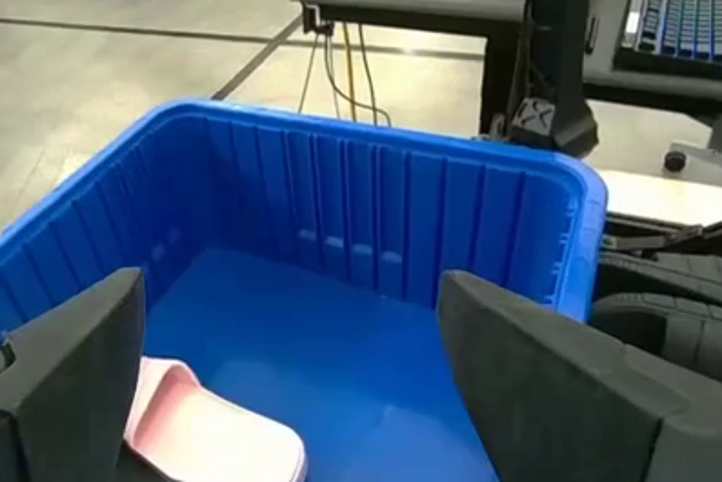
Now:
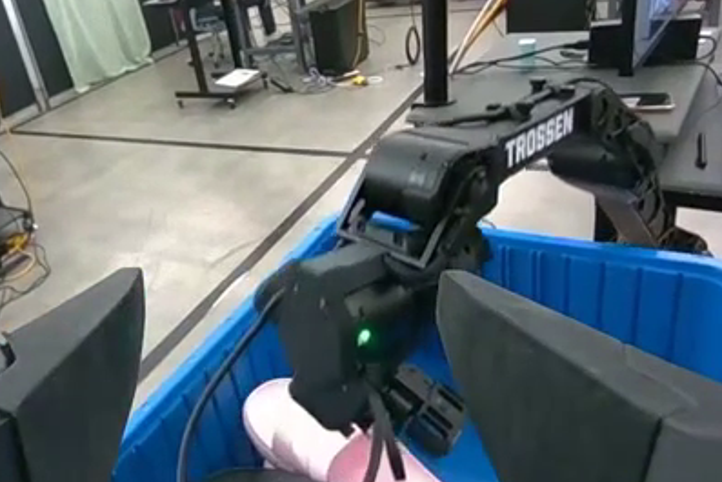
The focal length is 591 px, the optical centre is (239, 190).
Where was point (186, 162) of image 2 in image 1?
[100, 49]
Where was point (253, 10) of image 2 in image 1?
out of view
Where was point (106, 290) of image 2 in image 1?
on the gripper
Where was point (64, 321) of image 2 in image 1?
on the gripper
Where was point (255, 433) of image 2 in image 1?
hidden
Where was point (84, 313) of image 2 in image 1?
on the gripper
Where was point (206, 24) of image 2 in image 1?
out of view
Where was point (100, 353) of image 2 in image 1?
on the gripper
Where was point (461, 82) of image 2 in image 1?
out of view
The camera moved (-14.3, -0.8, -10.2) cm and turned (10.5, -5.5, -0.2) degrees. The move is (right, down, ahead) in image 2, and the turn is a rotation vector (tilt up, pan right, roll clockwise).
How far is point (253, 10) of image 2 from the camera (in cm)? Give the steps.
Match in image 1: out of view, so can't triangulate
Depth ≈ 515.4 cm
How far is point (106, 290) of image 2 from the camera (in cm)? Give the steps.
Match in image 1: it moves with the camera, so can't triangulate
Depth ≈ 9.5 cm
